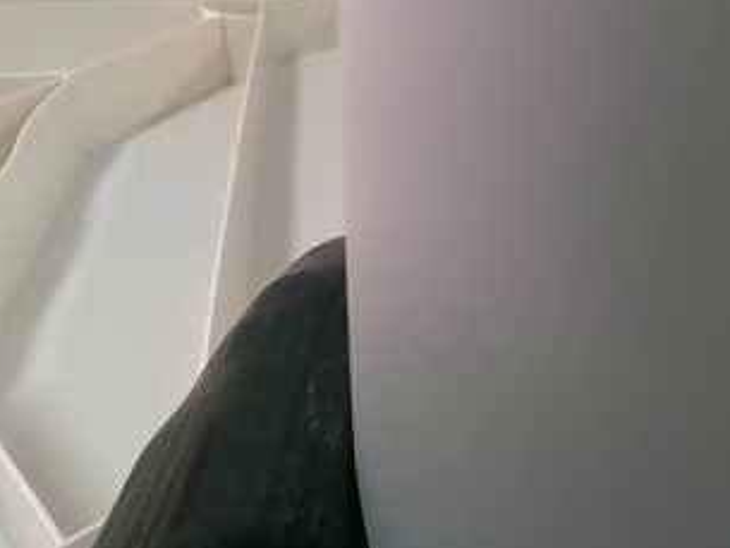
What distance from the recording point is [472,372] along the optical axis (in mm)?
57

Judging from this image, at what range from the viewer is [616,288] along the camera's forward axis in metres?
0.052

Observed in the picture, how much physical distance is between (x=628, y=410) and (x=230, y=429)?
2.4 centimetres

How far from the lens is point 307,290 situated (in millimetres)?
70

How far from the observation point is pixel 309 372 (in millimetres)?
64

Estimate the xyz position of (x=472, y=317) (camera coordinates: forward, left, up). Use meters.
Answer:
(0.056, -0.006, -0.002)

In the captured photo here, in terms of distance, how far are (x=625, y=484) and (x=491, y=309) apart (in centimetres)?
1.3

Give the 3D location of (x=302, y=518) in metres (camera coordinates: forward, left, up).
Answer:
(0.058, 0.003, -0.014)

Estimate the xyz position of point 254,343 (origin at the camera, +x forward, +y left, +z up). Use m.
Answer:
(0.067, 0.007, -0.005)

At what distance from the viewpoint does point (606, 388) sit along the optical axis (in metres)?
0.054

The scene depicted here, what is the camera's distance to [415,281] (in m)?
0.058

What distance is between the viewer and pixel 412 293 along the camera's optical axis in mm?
59

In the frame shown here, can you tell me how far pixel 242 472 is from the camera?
0.060 metres

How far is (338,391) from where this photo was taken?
0.065m
